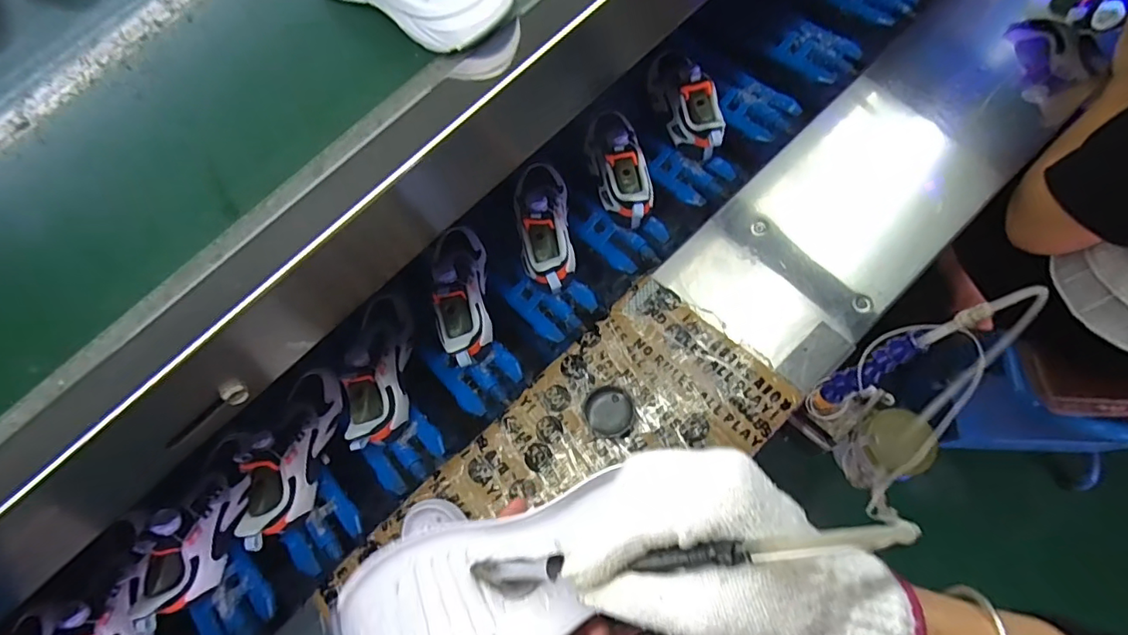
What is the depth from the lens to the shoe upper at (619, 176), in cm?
73.9
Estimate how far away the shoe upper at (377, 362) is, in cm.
68.0
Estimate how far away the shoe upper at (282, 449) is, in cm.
65.6
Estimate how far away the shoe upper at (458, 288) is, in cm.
70.4
